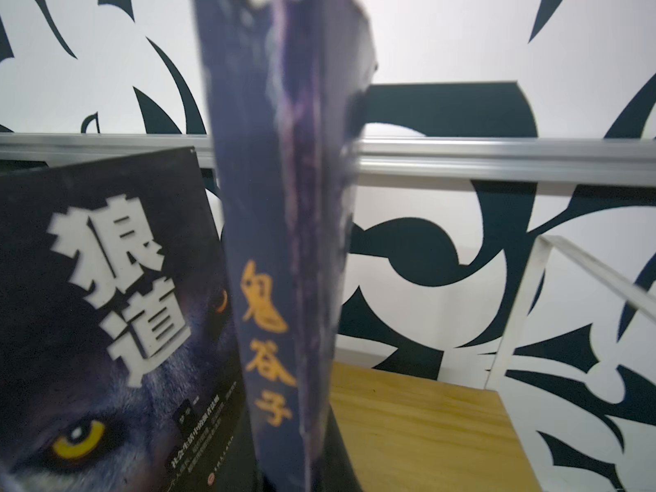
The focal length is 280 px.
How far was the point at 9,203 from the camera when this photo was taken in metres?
0.10

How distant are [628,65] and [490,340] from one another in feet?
0.89

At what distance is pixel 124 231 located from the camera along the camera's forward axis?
0.457 feet

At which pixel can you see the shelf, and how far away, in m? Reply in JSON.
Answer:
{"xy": [428, 426], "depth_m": 0.241}

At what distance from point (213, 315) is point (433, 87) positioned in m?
0.27

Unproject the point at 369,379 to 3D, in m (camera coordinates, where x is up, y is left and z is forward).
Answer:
(-0.124, -0.039, 0.277)

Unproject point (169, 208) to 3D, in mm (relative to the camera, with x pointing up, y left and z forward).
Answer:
(22, 101, 166)

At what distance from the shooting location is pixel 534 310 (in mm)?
339

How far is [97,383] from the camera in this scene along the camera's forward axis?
0.12 metres

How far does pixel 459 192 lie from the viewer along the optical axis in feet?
0.99

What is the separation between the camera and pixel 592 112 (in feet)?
0.85

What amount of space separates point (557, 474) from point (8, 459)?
581 mm

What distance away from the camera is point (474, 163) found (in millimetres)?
260

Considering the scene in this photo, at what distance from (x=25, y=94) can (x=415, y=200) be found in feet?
1.67

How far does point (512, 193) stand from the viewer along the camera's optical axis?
29.5 centimetres

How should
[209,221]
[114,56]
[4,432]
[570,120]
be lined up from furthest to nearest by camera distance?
[114,56], [570,120], [209,221], [4,432]

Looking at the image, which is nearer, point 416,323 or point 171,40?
point 171,40

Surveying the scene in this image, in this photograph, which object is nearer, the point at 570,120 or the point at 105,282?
the point at 105,282
